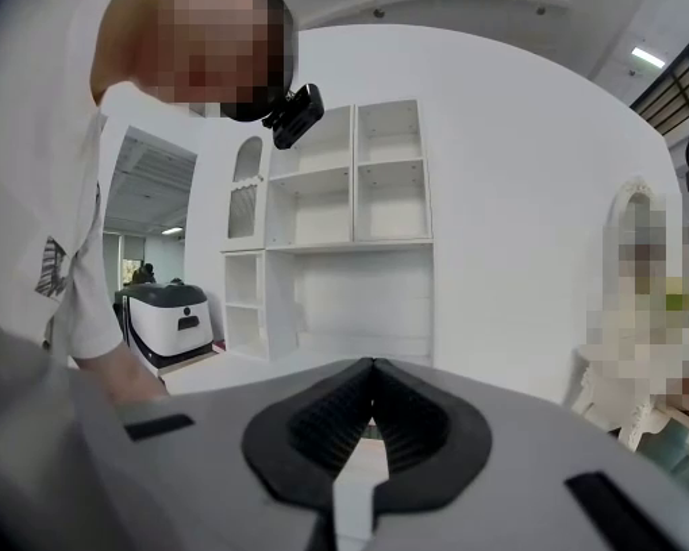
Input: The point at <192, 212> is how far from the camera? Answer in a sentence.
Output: That's 168.1cm.
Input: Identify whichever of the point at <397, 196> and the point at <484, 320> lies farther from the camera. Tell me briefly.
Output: Probably the point at <397, 196>.
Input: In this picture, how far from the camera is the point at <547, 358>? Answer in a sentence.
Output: That's 64.3cm.
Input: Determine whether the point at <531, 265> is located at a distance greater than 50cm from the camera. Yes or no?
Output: yes
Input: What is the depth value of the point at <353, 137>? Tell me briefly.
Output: About 73.2cm.
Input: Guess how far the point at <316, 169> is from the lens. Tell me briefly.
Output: Looks like 79.5cm.
